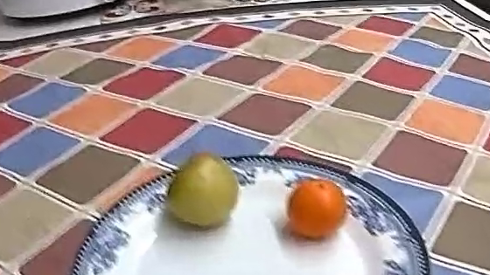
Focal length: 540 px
Claim one: the small orange at (315, 209) sits left of the yellow-green round fruit at (202, 191). Claim two: the small orange at (315, 209) sits right of the yellow-green round fruit at (202, 191). Which claim is true, the first claim or the second claim? -> the second claim
Pushing the small orange at (315, 209) in a straight line until it touches the yellow-green round fruit at (202, 191): which way does the small orange at (315, 209) travel in the camera's view, left or right? -> left
